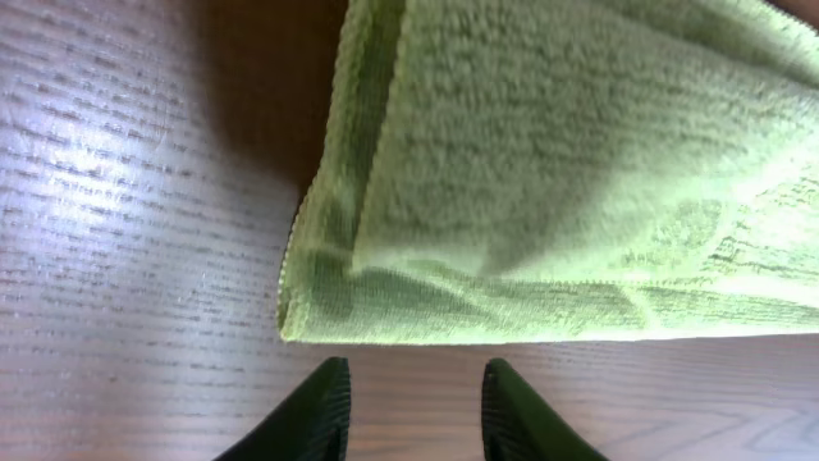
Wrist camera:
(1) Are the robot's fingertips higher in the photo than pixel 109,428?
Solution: yes
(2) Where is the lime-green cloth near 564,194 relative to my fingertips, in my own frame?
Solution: right 1.6in / up 1.3in / forward 1.2in
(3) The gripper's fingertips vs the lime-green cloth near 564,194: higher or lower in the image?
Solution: lower
